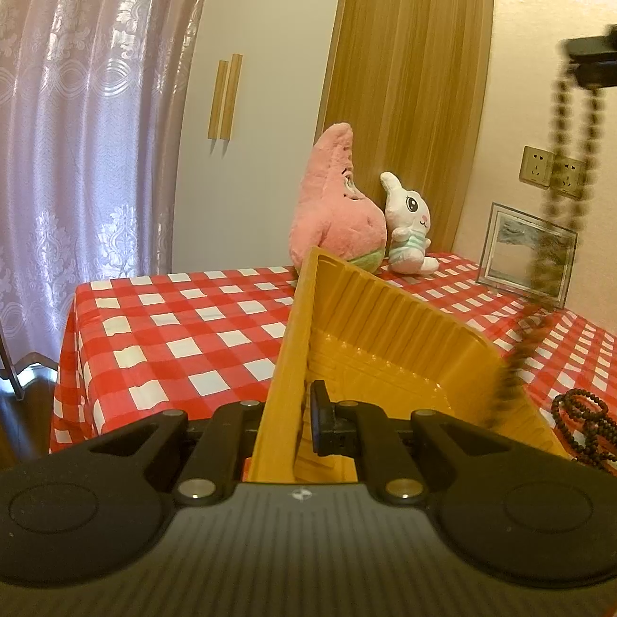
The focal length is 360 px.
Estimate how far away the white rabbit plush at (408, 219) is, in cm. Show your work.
Physical span ≈ 16.0 cm
Edge pixels: (406, 189), (414, 275)
Span in pixels = √((414 - 406)² + (275 - 189)²) = 86 px
Depth = focal length · physical span / span in pixels = 360 · 16.0 / 86 = 67.0 cm
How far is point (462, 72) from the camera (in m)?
0.647
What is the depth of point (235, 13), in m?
0.713
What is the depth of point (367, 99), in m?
0.546
